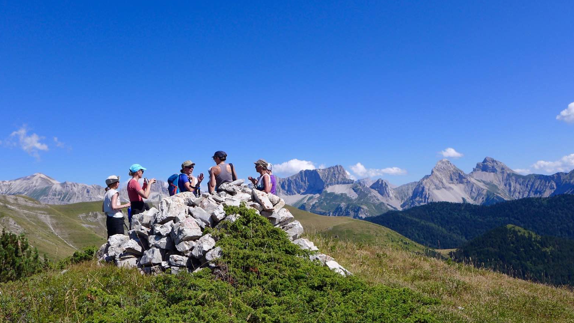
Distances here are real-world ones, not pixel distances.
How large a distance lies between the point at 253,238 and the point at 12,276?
37.9 feet

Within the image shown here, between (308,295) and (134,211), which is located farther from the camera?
(134,211)

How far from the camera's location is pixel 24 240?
17.5m

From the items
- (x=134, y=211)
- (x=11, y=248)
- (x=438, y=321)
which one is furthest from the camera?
(x=11, y=248)

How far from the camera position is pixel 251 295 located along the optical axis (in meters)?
7.70

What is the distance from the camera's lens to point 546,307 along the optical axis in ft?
36.6

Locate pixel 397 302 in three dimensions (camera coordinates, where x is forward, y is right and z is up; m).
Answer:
(8.37, 2.61, -3.35)

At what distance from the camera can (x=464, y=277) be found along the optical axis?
14494 millimetres

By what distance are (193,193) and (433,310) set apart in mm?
9278

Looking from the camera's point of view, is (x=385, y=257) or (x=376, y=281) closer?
(x=376, y=281)

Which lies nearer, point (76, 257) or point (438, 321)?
point (438, 321)

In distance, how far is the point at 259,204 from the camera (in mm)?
12910

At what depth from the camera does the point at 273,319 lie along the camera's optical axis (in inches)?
267

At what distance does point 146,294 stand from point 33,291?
3.35 metres

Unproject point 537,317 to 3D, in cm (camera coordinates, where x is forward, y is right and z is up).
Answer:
(1010, 705, -443)

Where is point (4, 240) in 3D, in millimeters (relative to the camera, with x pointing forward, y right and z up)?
(16382, -13450, -3770)

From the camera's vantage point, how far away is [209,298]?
7.35m

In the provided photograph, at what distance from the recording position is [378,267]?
47.3 ft

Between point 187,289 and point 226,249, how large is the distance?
208 centimetres

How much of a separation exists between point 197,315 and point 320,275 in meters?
3.59

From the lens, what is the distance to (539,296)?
40.9 ft

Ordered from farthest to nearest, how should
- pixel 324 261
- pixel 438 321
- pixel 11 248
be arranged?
pixel 11 248 → pixel 324 261 → pixel 438 321

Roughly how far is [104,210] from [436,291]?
11.8m
